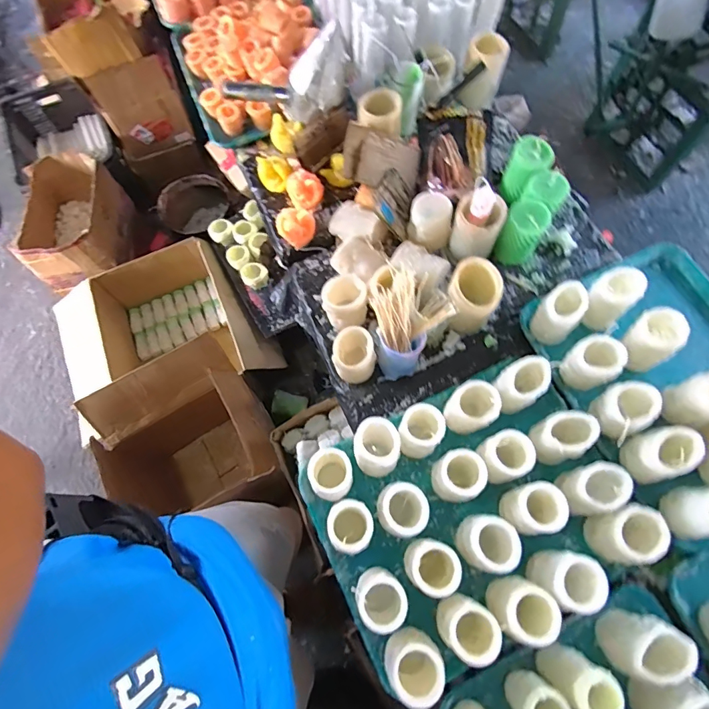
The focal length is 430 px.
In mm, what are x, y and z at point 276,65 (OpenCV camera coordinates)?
(-165, -612, 905)

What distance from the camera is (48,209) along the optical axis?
4.624 ft

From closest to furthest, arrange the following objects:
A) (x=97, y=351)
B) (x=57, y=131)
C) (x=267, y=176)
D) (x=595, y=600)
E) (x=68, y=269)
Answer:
(x=595, y=600), (x=267, y=176), (x=68, y=269), (x=97, y=351), (x=57, y=131)

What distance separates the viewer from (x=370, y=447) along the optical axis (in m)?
0.58

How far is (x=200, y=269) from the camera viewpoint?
143.7 cm

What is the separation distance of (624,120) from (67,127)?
2.19m

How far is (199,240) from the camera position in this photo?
1.37m

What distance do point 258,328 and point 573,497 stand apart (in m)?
0.98

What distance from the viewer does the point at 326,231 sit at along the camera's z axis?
85.3cm

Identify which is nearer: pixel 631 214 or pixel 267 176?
pixel 267 176

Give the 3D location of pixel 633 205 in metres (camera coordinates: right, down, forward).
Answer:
(1.105, -0.590, 1.698)

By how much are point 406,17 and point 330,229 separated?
448 millimetres

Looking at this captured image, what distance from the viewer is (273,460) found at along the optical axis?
0.97 m

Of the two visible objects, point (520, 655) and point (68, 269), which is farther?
point (68, 269)

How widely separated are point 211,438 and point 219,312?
43.7 cm

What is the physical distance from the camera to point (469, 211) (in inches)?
28.59

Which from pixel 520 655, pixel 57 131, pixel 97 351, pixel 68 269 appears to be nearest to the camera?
pixel 520 655

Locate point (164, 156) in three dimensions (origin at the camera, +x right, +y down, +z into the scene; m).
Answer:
(-0.715, -0.748, 1.614)

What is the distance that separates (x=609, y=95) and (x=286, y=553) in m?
2.00

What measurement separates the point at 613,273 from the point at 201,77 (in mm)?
962

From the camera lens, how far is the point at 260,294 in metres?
1.36

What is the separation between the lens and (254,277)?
1312 mm

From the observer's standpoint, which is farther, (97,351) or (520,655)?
(97,351)
